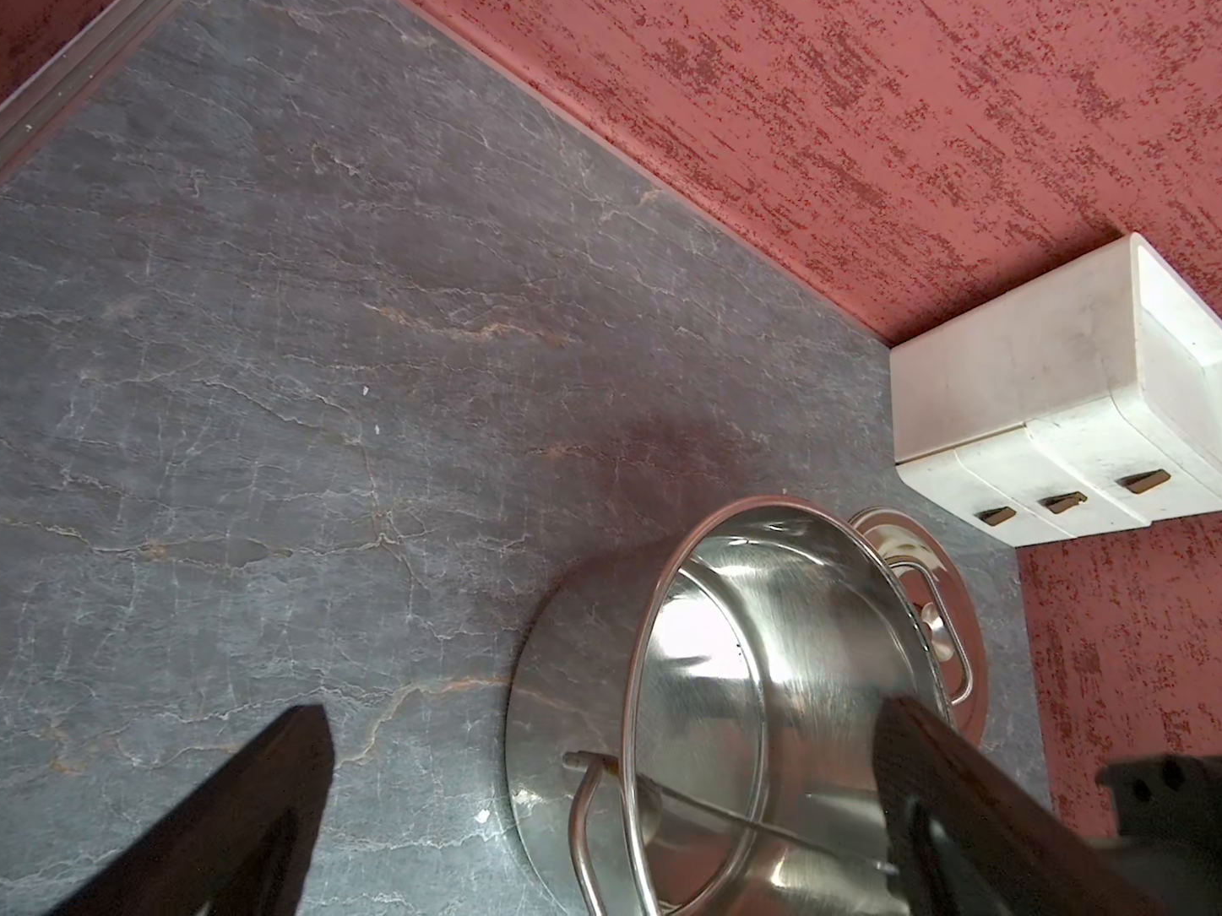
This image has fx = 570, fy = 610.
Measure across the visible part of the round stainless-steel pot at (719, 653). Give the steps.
Real size ≈ 29.3 cm
Edges: (508, 706), (947, 706)
Size in pixels = 947 − 508 = 439 px
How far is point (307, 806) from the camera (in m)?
0.089
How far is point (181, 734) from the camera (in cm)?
30.7
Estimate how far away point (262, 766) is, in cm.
7.8
